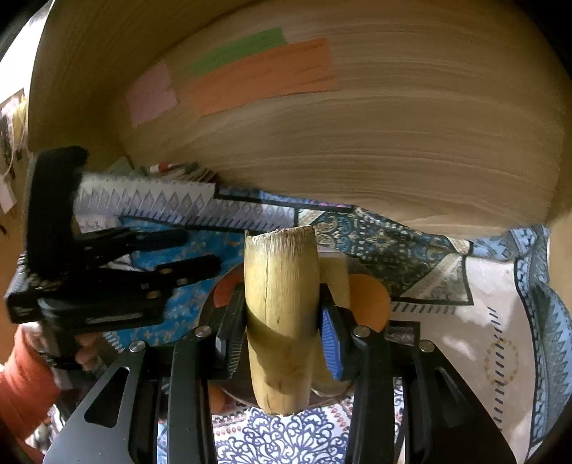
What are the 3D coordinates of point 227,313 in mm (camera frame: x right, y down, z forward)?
(-23, 33, 89)

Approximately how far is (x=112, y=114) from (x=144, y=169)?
17.0 cm

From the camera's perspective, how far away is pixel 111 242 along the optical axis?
0.498ft

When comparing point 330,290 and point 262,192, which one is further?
point 262,192

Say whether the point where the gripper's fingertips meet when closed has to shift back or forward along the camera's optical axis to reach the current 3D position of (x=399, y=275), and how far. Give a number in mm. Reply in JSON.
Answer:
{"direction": "forward", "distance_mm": 110}

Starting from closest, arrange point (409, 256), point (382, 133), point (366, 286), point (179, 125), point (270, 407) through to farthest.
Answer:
1. point (270, 407)
2. point (366, 286)
3. point (382, 133)
4. point (409, 256)
5. point (179, 125)

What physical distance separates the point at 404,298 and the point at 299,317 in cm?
17.5

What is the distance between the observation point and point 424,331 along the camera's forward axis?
6.64 inches

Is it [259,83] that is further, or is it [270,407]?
[259,83]

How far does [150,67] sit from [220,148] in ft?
0.67

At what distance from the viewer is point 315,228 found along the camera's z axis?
0.967 feet

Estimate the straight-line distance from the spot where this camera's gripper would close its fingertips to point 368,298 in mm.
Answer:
78

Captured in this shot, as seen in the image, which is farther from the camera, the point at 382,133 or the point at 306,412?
the point at 382,133

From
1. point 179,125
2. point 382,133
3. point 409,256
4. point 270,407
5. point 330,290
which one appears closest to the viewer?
point 270,407

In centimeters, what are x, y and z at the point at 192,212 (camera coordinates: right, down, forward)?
(-11.8, -3.2, 28.1)

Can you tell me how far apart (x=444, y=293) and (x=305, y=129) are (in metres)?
0.26

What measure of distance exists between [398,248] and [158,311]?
0.27m

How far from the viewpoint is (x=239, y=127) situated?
272 mm

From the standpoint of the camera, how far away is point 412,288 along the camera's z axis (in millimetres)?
218

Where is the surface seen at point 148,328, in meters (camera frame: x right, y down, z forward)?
(-0.179, 0.126, 0.242)

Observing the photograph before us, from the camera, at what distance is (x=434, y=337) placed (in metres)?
0.16

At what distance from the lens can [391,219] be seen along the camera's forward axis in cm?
26.3

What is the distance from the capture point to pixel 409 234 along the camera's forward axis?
9.02 inches

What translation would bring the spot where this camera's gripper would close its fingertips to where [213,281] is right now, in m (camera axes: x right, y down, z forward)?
(-0.090, 0.024, 0.154)

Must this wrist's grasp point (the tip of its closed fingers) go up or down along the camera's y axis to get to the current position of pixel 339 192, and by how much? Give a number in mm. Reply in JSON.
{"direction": "up", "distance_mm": 93}

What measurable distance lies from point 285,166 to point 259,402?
0.27 metres

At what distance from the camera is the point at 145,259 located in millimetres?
321
